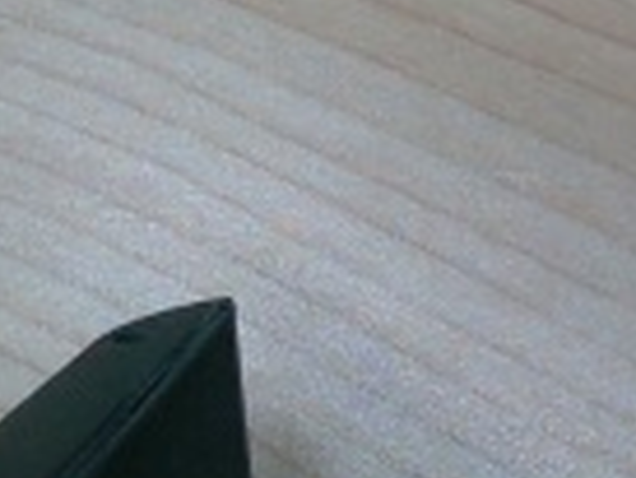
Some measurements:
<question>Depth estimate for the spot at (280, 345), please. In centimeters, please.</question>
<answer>11.5 cm</answer>
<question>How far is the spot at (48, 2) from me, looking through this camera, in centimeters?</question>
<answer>14.3 cm</answer>
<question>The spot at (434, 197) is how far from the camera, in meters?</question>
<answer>0.119 m</answer>
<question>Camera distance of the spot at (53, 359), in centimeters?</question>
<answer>12.1 cm</answer>
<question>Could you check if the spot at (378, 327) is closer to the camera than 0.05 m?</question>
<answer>no</answer>
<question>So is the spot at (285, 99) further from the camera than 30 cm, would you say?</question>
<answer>no</answer>
